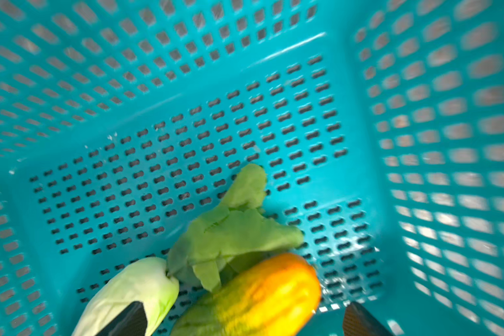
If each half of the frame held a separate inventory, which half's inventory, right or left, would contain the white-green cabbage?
left
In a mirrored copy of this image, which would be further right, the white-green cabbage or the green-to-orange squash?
the white-green cabbage
